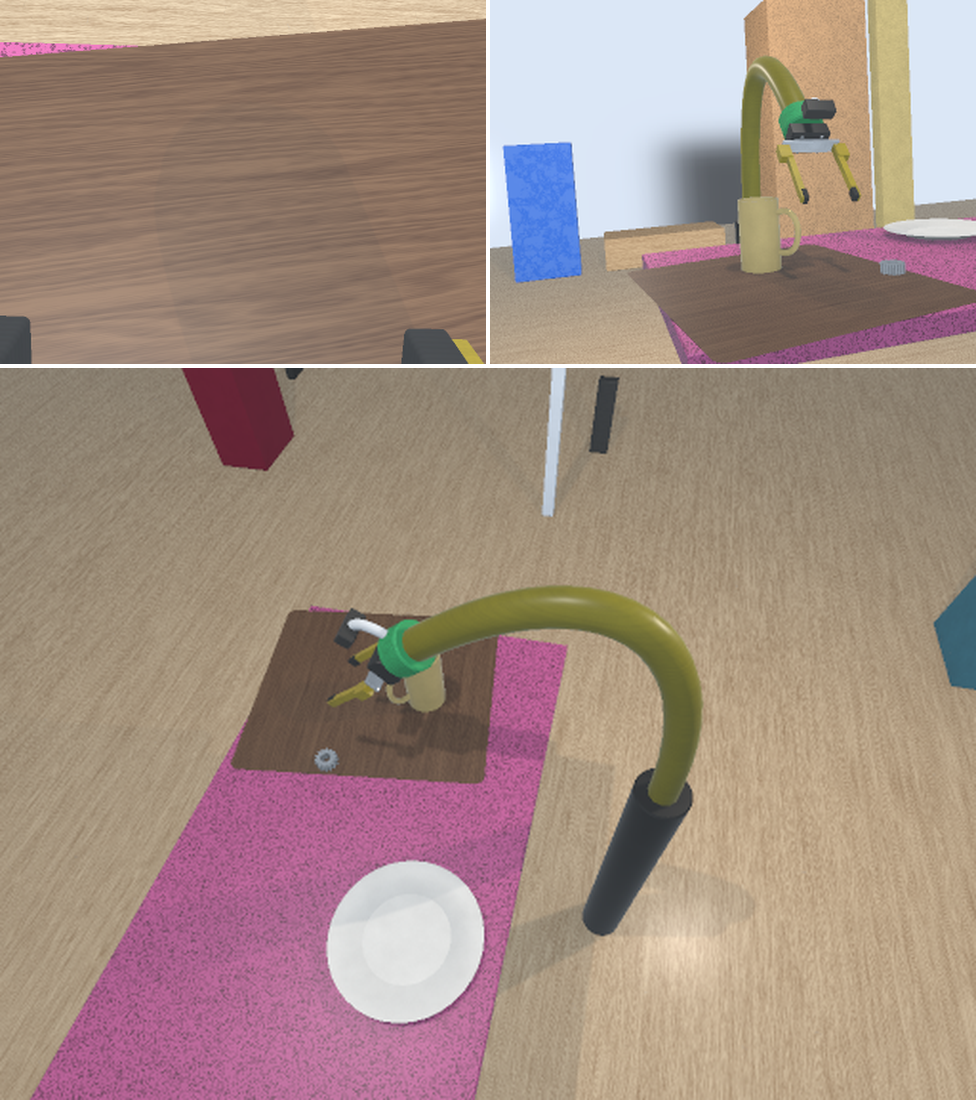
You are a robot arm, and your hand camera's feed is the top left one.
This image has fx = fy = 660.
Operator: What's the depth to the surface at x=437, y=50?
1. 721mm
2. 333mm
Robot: 2
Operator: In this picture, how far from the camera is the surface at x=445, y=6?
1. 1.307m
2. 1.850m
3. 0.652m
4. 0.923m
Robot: 1
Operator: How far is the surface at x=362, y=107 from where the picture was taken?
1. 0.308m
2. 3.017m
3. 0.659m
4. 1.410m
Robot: 1
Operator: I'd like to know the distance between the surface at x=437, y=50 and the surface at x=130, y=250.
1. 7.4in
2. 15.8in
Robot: 1
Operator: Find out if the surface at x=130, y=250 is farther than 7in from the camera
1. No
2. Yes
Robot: 2
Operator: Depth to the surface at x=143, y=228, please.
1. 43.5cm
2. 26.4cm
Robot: 2
